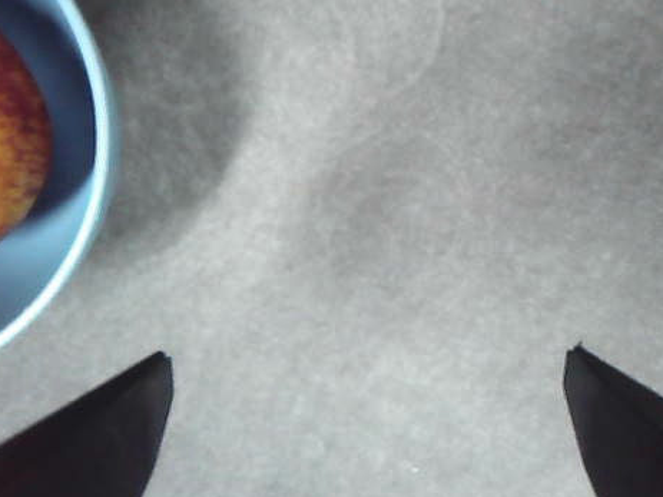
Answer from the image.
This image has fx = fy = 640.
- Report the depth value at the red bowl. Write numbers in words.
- not in view
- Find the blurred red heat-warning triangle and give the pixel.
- not in frame
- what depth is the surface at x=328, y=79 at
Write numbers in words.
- two hundred three millimetres
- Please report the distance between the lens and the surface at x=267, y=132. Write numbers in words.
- two hundred five millimetres
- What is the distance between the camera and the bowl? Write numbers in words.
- one hundred ninety-seven millimetres
